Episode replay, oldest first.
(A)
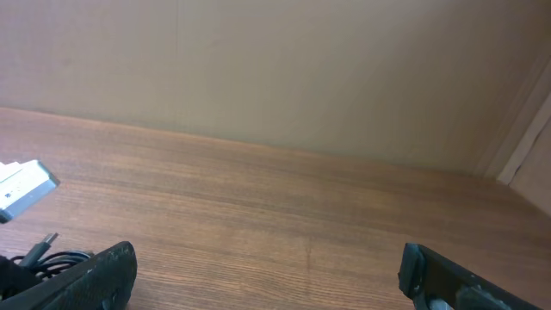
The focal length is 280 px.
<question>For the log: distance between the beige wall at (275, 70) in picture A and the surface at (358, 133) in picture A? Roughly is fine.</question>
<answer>Close to 23 centimetres.</answer>
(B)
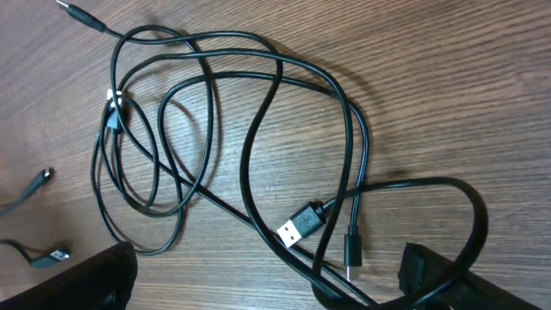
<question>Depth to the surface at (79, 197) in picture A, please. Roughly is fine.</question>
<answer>Somewhere near 39 centimetres.</answer>
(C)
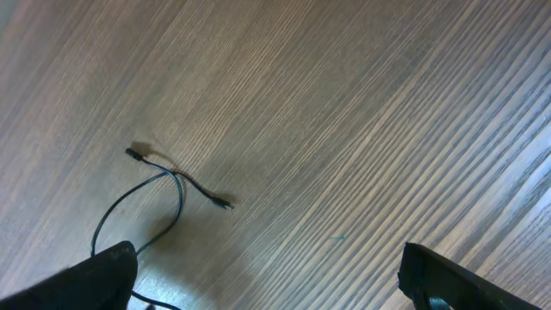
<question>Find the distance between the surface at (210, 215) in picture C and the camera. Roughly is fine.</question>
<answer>Estimated at 31 centimetres.</answer>
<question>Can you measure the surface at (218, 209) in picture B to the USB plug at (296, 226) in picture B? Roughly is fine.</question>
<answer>6 centimetres</answer>
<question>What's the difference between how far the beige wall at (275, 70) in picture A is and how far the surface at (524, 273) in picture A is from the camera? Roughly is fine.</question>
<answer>About 20 centimetres further away.</answer>
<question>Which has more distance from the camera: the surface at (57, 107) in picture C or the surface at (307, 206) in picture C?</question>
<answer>The surface at (57, 107) in picture C is the more distant one.</answer>
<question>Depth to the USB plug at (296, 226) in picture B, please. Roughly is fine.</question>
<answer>The USB plug at (296, 226) in picture B sits about 16 centimetres away.</answer>
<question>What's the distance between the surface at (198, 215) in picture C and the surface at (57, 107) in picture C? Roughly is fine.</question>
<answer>Somewhere around 25 centimetres.</answer>
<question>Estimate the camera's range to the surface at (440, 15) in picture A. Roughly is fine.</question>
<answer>Somewhere near 52 centimetres.</answer>
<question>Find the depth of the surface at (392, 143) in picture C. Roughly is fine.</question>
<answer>Close to 26 centimetres.</answer>
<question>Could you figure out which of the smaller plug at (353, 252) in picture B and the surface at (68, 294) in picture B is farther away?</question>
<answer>I'd go with the smaller plug at (353, 252) in picture B.</answer>
